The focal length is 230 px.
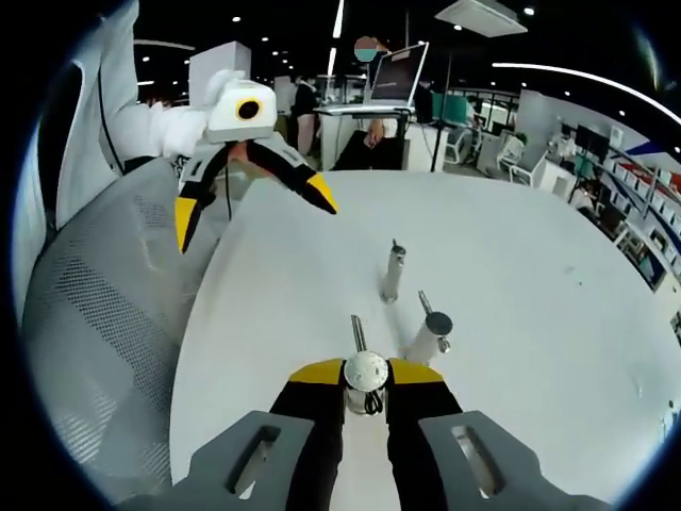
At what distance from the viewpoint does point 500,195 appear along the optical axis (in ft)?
1.708

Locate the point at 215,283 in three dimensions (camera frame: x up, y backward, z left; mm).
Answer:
(-27, -234, 166)

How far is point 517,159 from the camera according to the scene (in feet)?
7.778

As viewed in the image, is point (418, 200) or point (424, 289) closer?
point (424, 289)

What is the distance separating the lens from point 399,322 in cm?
20.9

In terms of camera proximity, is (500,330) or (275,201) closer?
(500,330)

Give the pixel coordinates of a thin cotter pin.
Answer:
(358, 331)

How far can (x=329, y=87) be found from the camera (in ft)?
11.608

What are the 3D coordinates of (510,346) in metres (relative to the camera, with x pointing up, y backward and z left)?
(-0.088, -0.180, -0.161)

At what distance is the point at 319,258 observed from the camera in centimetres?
27.9

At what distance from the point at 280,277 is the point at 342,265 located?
74 mm

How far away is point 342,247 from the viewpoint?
0.977 ft

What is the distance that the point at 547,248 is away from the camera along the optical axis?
1.073 feet

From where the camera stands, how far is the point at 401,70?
0.538 m

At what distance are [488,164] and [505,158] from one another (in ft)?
0.828

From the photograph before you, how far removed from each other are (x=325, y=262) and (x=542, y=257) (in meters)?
0.376

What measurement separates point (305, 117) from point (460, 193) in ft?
11.662
